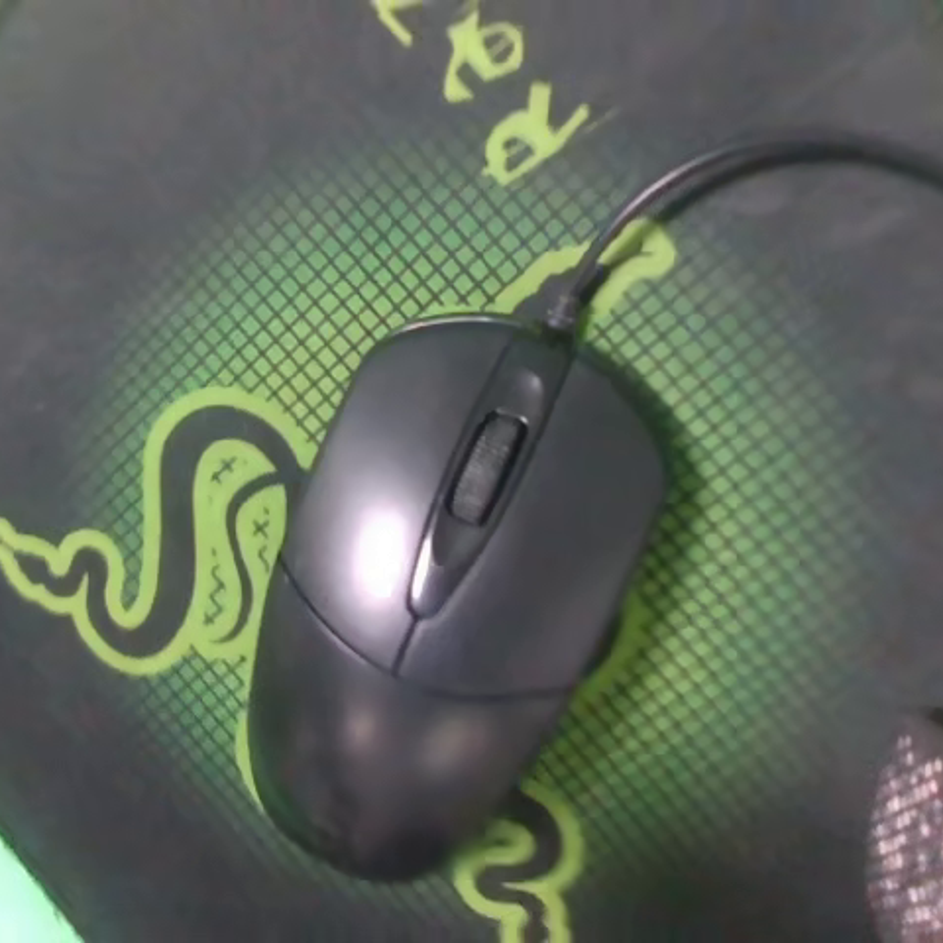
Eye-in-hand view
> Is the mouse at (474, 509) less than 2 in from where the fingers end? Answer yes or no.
no
